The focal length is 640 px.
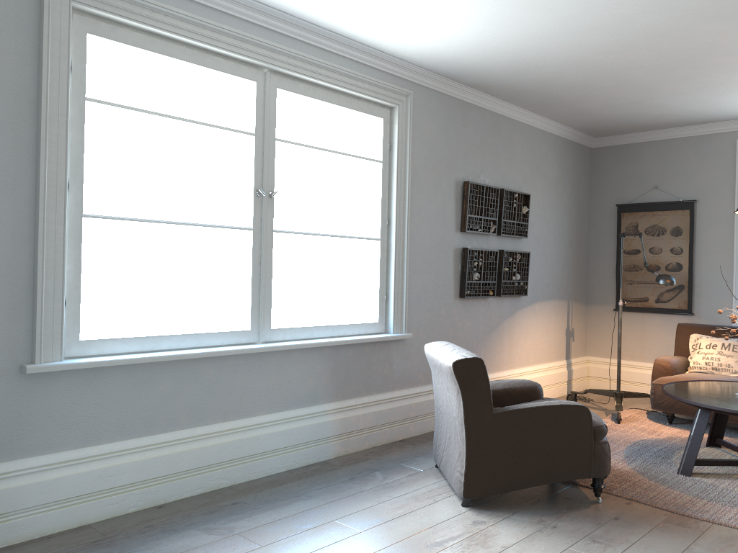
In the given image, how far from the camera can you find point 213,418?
355 cm

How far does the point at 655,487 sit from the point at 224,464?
8.11ft

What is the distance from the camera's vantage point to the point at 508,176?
5784 mm

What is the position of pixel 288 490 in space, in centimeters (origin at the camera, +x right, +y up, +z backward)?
(-44, -121, -353)

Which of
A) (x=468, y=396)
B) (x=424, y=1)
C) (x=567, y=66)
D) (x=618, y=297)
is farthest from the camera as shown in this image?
(x=618, y=297)

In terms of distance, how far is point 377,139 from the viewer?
4764mm

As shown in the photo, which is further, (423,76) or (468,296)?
(468,296)

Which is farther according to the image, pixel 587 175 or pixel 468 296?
pixel 587 175

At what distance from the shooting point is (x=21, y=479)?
9.21ft

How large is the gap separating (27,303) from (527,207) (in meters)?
4.37

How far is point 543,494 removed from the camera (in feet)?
11.7

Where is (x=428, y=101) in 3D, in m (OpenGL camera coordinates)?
(0.46, 1.31, -4.91)

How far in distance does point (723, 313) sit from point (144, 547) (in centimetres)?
556

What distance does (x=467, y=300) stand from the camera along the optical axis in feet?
17.5

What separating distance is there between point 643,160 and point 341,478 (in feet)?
15.8

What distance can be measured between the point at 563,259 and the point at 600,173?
1147mm

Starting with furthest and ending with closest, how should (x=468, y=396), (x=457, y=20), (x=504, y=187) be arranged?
(x=504, y=187) → (x=457, y=20) → (x=468, y=396)

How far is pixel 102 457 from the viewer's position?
3070 millimetres

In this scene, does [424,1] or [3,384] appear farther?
[424,1]

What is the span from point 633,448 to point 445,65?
9.95ft

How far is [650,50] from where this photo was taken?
13.9 feet

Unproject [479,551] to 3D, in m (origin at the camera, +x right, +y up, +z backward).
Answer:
(0.49, -1.23, -2.81)

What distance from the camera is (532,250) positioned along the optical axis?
6.13 m
